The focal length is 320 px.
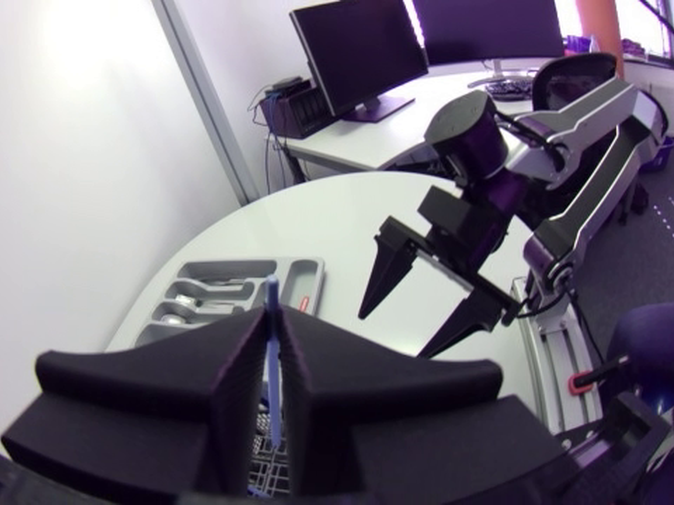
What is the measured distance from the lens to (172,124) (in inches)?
36.67

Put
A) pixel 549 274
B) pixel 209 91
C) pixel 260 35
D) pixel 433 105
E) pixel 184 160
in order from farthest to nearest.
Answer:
pixel 260 35, pixel 433 105, pixel 184 160, pixel 209 91, pixel 549 274

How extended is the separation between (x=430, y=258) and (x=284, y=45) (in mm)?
1860

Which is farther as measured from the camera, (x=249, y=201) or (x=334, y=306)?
(x=249, y=201)

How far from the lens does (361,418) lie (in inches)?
1.63

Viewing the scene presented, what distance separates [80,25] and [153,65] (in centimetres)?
33.9

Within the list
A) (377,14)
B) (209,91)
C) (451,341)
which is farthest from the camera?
(377,14)

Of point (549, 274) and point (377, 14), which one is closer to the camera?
point (549, 274)

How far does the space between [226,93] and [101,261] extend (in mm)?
1007

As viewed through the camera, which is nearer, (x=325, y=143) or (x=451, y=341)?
(x=451, y=341)

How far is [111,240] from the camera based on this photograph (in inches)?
26.73

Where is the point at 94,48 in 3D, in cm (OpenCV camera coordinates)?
(-66.7, -58.7, 56.8)

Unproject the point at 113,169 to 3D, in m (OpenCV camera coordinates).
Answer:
(-0.600, -0.223, 0.685)

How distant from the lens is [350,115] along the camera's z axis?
53.39 inches

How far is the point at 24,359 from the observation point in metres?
0.385

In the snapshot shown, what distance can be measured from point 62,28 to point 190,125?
2.058 ft

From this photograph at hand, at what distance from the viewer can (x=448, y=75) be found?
5.483ft

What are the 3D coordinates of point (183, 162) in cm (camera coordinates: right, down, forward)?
(-53.2, -31.7, 98.8)

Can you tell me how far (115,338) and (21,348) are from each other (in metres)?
0.259

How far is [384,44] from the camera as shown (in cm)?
116.0

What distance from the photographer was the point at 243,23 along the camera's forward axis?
141.0 centimetres

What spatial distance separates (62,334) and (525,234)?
103.7cm

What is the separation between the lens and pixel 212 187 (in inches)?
45.86
